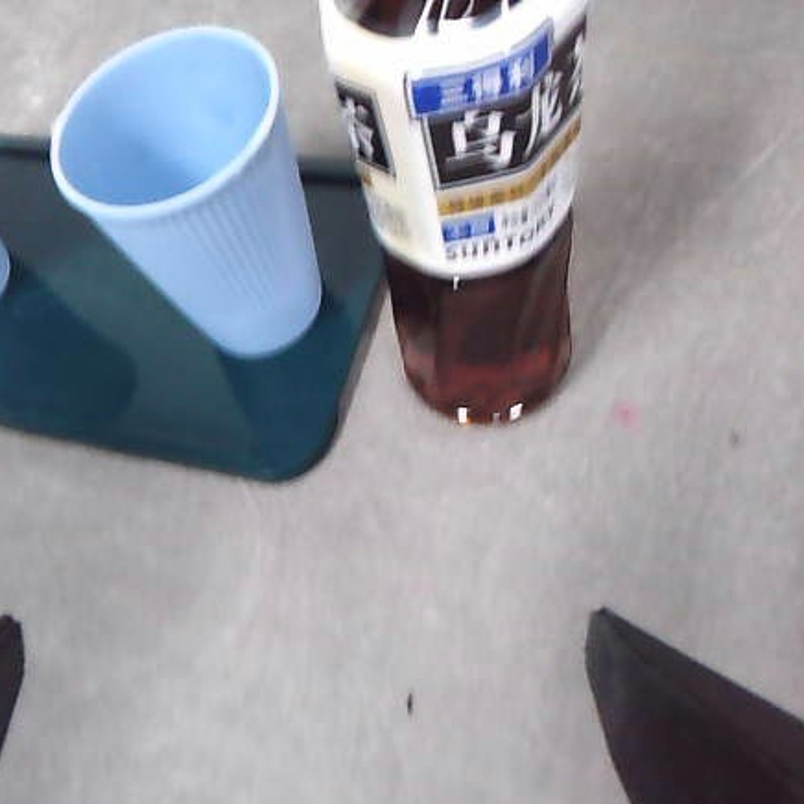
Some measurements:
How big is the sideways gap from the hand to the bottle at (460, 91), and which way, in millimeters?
Right by 34 millimeters
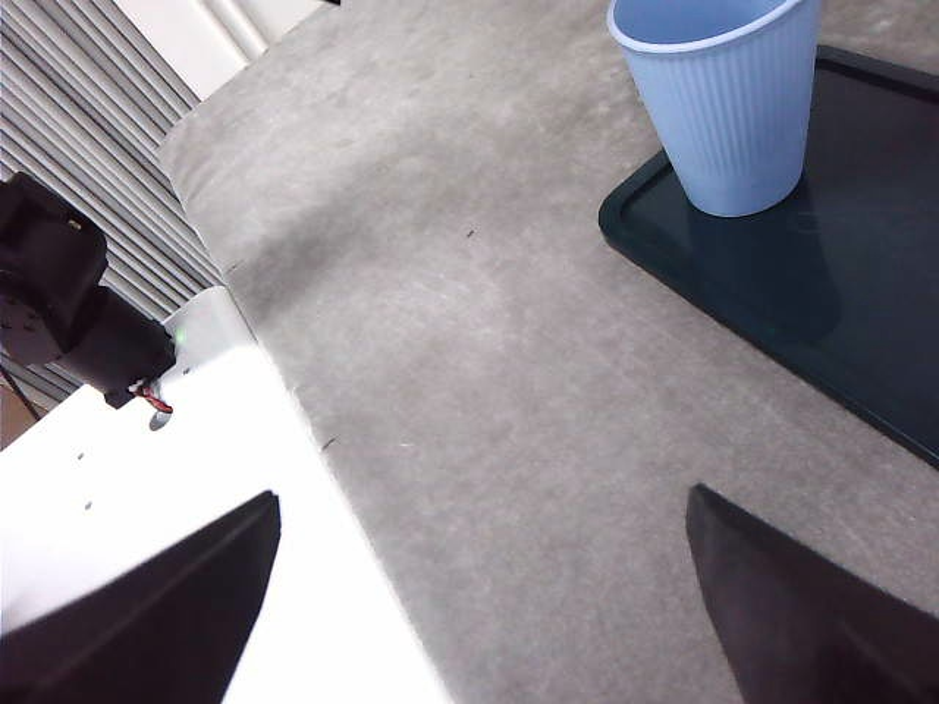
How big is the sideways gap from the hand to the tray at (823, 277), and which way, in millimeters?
Right by 149 millimeters
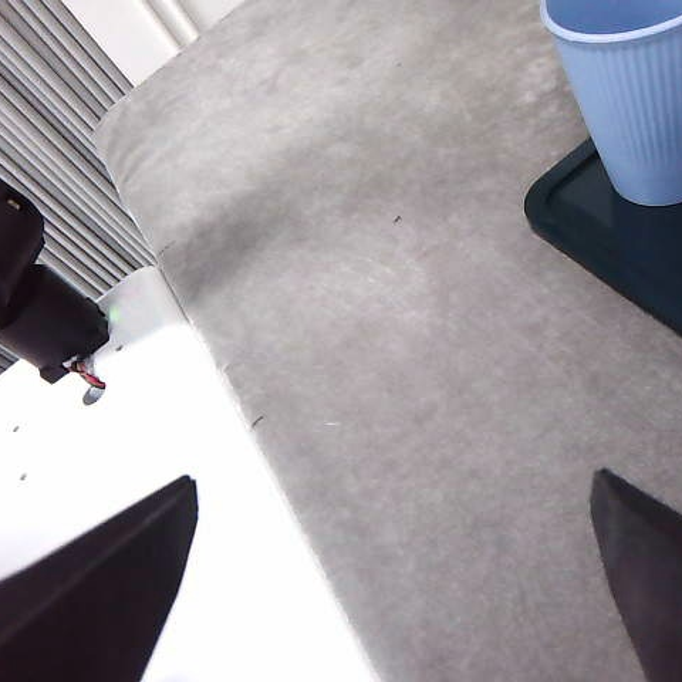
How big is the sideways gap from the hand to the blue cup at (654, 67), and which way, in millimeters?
Right by 102 millimeters
